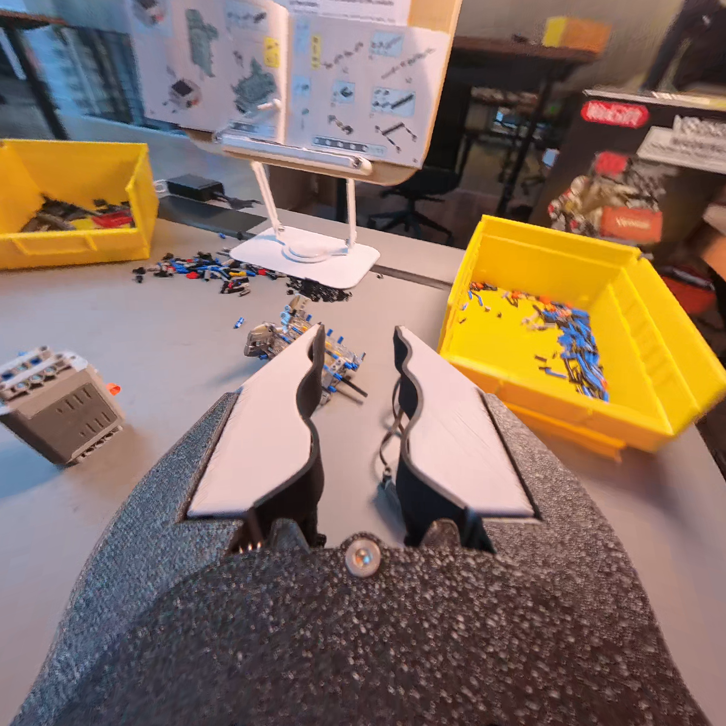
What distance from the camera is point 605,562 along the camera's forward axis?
0.055 meters

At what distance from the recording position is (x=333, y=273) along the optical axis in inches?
19.47

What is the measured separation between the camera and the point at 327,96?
36.4 cm

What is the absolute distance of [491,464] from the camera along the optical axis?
73mm

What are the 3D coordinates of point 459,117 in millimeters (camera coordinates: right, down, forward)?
(597, -1515, 1875)

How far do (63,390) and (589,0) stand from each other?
10.385 ft

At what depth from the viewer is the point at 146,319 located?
0.377 meters

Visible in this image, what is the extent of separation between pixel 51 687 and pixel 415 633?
5.0cm

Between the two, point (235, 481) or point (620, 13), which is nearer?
point (235, 481)

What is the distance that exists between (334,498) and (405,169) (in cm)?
38.5

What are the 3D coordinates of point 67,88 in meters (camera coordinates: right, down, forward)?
(-4.124, -3.828, 4.251)

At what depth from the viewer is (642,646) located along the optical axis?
0.046 meters

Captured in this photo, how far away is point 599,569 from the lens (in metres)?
0.054

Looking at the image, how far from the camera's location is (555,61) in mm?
1195

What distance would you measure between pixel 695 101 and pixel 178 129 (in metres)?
5.887

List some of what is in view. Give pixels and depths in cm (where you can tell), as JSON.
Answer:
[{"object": "thin black cable", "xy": [393, 428]}, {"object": "grey motor-like block", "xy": [59, 401], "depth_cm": 20.9}, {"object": "grey table", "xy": [157, 361], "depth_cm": 33.1}]

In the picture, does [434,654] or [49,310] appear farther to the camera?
[49,310]

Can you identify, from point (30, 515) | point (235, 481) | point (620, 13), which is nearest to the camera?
point (235, 481)
